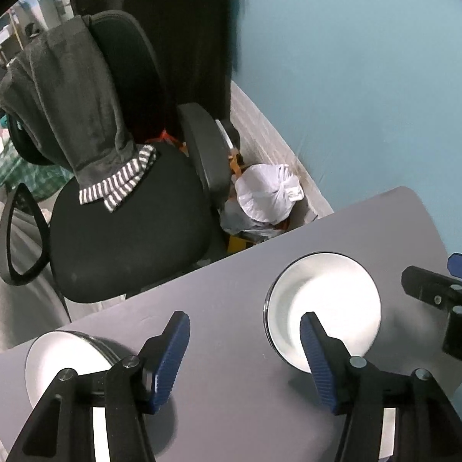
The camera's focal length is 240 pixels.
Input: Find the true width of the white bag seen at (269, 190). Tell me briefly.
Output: Probably around 0.185 m.
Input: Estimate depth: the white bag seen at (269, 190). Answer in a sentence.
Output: It's roughly 0.675 m from the lens.
